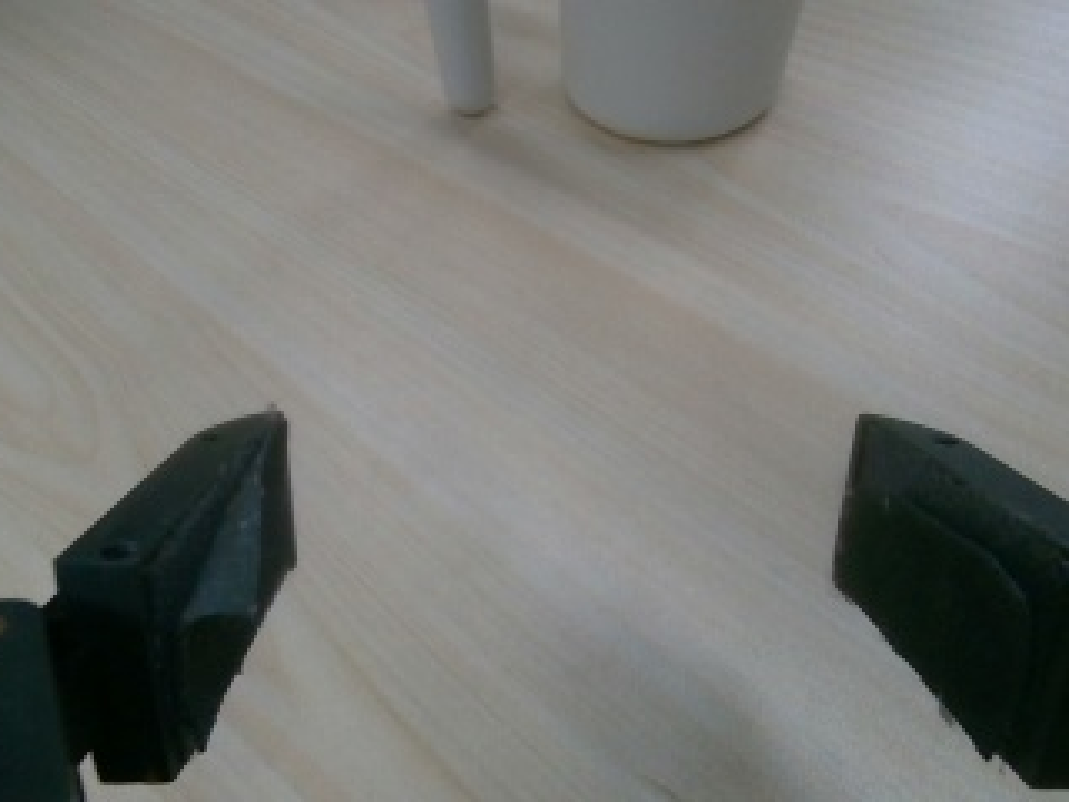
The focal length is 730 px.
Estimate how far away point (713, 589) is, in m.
0.147
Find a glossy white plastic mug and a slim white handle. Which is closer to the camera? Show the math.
Glossy white plastic mug: pixel (673, 61), depth ≈ 20.0 cm
Slim white handle: pixel (466, 88), depth ≈ 23.3 cm
Compare the depths: 20.0 < 23.3
Closer to the camera: glossy white plastic mug
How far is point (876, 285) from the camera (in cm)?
18.7
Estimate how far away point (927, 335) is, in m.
0.177
